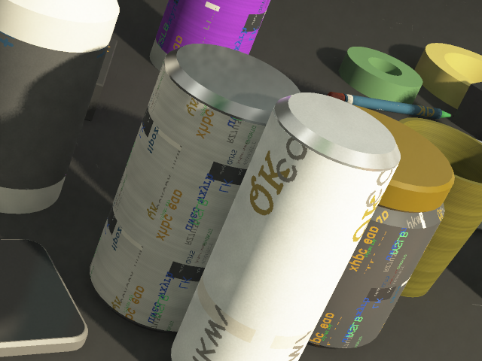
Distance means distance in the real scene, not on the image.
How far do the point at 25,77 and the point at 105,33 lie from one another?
0.141 ft

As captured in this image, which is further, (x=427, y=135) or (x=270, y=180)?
(x=427, y=135)

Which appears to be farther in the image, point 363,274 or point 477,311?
point 477,311

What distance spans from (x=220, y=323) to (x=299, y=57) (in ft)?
1.563

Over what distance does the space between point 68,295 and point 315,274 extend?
12.1cm

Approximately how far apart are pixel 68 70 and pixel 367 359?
8.13 inches

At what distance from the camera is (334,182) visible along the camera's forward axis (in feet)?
1.182

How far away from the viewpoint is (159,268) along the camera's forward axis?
430 mm

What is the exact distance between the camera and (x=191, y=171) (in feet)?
1.337

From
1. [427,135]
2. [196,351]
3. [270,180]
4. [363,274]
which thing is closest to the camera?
[270,180]

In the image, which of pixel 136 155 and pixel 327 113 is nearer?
pixel 327 113

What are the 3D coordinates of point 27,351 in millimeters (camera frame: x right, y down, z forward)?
(-88, 71, 405)

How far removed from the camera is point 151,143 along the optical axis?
1.364 ft

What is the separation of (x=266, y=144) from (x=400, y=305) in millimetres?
212

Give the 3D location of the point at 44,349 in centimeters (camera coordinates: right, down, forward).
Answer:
(-8.2, 7.1, 40.9)

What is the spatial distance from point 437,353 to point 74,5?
26.2cm

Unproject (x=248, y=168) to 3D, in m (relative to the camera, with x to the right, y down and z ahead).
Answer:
(0.003, -0.005, 0.388)

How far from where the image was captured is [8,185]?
480 millimetres

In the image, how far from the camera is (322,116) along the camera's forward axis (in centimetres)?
37.5

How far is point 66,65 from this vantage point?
1.490ft

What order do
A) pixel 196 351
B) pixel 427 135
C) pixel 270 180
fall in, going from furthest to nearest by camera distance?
pixel 427 135 > pixel 196 351 > pixel 270 180

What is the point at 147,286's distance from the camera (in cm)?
43.5

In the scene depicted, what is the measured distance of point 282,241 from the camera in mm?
374
